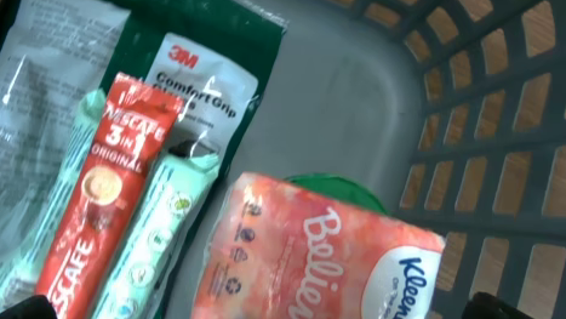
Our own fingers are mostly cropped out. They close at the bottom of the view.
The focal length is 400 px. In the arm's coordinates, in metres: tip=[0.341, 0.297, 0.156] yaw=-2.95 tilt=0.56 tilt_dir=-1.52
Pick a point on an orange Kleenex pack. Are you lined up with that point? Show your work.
Orange Kleenex pack: at (316, 286)
Where the gripper would land: (253, 295)
Error right in the picture ≈ 0.020 m
Error up in the picture ≈ 0.002 m
Picture right, in the arm's axes = (cos(yaw), sin(yaw)) = (cos(-2.95), sin(-2.95)) = (-0.982, -0.190)
Picture up, in the arm's axes = (-sin(yaw), cos(yaw)) = (0.190, -0.982)
Move = error right · picture right + error up · picture up = 0.020 · (-0.982, -0.190) + 0.002 · (0.190, -0.982) = (-0.019, -0.006) m
New position = tip + move = (0.341, 0.297) + (-0.019, -0.006) = (0.322, 0.291) m
Distance to move = √((-0.019)² + (-0.006)²) = 0.01992 m
Lined up (within 0.02 m)? 0.01992 < 0.02, so yes
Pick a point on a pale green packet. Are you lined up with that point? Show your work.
Pale green packet: at (184, 176)
Where the gripper would land: (253, 295)
Error right in the picture ≈ -0.029 m
Error up in the picture ≈ 0.043 m
Picture right, in the arm's axes = (cos(yaw), sin(yaw)) = (cos(-2.95), sin(-2.95)) = (-0.982, -0.190)
Picture up, in the arm's axes = (-sin(yaw), cos(yaw)) = (0.190, -0.982)
Move = error right · picture right + error up · picture up = -0.029 · (-0.982, -0.190) + 0.043 · (0.190, -0.982) = (0.037, -0.037) m
New position = tip + move = (0.341, 0.297) + (0.037, -0.037) = (0.378, 0.260) m
Distance to move = √(0.037² + (-0.037)²) = 0.052 m
Lined up (within 0.02 m)? 0.052 ≥ 0.02, so no
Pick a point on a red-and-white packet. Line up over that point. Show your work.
Red-and-white packet: at (142, 108)
Where the gripper would land: (253, 295)
Error right in the picture ≈ -0.047 m
Error up in the picture ≈ 0.072 m
Picture right, in the arm's axes = (cos(yaw), sin(yaw)) = (cos(-2.95), sin(-2.95)) = (-0.982, -0.190)
Picture up, in the arm's axes = (-sin(yaw), cos(yaw)) = (0.190, -0.982)
Move = error right · picture right + error up · picture up = -0.047 · (-0.982, -0.190) + 0.072 · (0.190, -0.982) = (0.060, -0.062) m
New position = tip + move = (0.341, 0.297) + (0.060, -0.062) = (0.401, 0.235) m
Distance to move = √(0.060² + (-0.062)²) = 0.086 m
Already lined up (within 0.02 m)? 0.086 ≥ 0.02, so no
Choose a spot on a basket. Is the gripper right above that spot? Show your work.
Basket: at (513, 34)
Where the gripper would land: (253, 295)
Error right in the picture ≈ 0.115 m
Error up in the picture ≈ 0.104 m
Picture right, in the arm's axes = (cos(yaw), sin(yaw)) = (cos(-2.95), sin(-2.95)) = (-0.982, -0.190)
Picture up, in the arm's axes = (-sin(yaw), cos(yaw)) = (0.190, -0.982)
Move = error right · picture right + error up · picture up = 0.115 · (-0.982, -0.190) + 0.104 · (0.190, -0.982) = (-0.093, -0.124) m
New position = tip + move = (0.341, 0.297) + (-0.093, -0.124) = (0.248, 0.173) m
Distance to move = √((-0.093)² + (-0.124)²) = 0.155 m
Lined up (within 0.02 m)? 0.155 ≥ 0.02, so no
